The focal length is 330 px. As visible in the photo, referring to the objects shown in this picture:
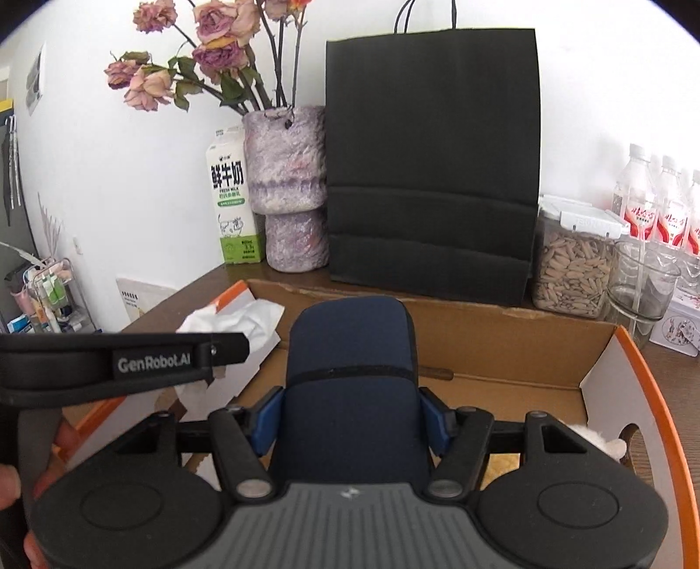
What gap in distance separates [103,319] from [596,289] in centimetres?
177.4

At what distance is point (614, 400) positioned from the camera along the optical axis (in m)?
0.171

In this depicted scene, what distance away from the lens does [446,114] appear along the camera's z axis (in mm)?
290

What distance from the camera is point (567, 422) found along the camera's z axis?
8.14 inches

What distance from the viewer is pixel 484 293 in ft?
1.202

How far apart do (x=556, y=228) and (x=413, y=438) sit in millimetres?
311

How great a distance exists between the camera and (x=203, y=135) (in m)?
0.547

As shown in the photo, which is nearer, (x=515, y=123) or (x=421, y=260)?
(x=515, y=123)

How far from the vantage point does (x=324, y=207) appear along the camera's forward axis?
450 millimetres

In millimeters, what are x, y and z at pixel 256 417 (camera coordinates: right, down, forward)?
(-30, 32, 97)

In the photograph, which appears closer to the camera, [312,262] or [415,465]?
[415,465]

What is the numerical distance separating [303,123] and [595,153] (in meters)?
0.401

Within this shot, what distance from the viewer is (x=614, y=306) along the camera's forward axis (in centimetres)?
26.1

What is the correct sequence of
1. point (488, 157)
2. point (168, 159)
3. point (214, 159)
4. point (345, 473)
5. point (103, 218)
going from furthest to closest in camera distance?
point (103, 218) → point (168, 159) → point (214, 159) → point (488, 157) → point (345, 473)

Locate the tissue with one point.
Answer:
[237,323]

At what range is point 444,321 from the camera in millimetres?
248

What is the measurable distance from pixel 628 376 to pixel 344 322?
0.200m

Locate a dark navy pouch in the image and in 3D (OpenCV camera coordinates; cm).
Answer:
(350, 350), at (-0.1, 1.5, 14.3)

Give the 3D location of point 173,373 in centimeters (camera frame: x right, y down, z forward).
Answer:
(-6.3, 2.0, 10.1)

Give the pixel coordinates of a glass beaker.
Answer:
(642, 288)
